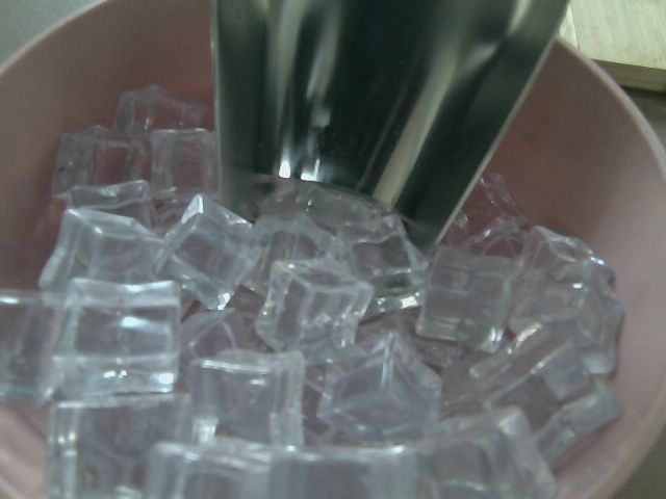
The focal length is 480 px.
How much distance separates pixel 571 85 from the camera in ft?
0.536

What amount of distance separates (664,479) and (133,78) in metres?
0.261

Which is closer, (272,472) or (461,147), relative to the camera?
(272,472)

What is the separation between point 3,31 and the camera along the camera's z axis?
0.988ft

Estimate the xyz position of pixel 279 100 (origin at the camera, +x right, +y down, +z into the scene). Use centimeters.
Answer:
(-1.8, -5.0, 15.9)

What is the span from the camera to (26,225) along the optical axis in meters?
0.156

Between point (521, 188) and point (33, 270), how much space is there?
6.94 inches

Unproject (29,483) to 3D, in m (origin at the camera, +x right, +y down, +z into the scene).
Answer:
(-0.063, 0.048, 0.100)

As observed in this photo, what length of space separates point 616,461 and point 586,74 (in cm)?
12.0

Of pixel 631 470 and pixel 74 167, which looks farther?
pixel 74 167

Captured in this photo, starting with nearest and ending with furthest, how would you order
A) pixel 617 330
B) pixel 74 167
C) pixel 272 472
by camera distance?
pixel 272 472, pixel 617 330, pixel 74 167

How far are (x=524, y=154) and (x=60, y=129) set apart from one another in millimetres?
176

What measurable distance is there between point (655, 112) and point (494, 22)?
21.2cm

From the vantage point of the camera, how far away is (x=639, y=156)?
0.475 ft

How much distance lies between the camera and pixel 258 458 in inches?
3.51

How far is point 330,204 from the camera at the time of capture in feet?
0.528

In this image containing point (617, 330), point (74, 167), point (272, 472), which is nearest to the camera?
point (272, 472)

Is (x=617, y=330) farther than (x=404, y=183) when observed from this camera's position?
No

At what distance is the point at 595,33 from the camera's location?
0.968 ft

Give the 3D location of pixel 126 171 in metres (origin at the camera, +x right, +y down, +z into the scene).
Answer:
(-0.076, -0.030, 0.178)

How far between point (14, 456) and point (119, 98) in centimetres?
13.9

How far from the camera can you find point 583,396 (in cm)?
11.3

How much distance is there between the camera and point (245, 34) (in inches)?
5.57
